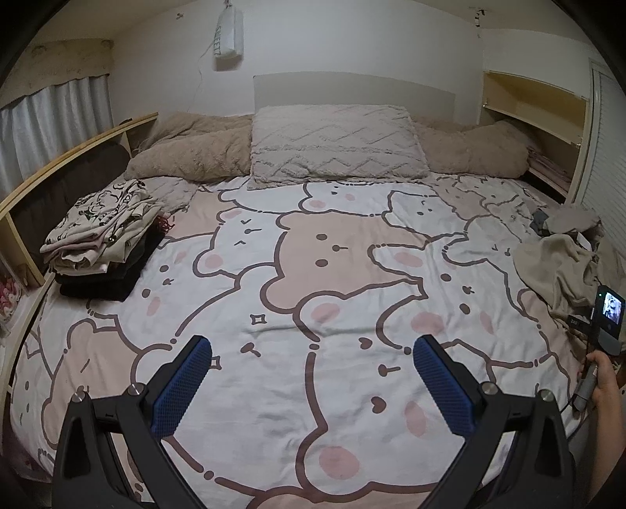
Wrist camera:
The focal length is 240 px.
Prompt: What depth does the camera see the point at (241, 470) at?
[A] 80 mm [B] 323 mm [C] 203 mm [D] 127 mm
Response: [C] 203 mm

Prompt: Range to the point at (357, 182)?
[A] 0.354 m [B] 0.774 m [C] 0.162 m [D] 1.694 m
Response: [B] 0.774 m

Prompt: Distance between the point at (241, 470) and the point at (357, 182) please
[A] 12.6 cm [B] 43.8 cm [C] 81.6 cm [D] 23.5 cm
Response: [C] 81.6 cm

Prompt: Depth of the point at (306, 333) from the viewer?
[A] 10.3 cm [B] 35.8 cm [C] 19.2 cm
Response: [B] 35.8 cm

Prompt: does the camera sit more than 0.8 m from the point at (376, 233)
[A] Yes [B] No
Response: [B] No

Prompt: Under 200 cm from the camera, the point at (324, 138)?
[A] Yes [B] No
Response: [A] Yes

